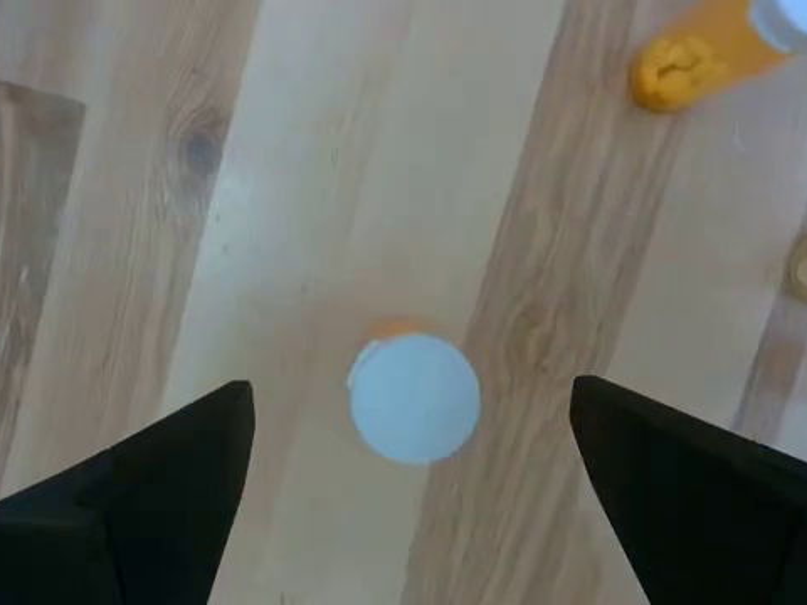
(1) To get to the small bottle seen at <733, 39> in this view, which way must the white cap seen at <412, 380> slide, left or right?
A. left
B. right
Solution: B.
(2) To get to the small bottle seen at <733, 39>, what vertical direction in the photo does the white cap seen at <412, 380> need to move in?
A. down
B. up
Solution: B.
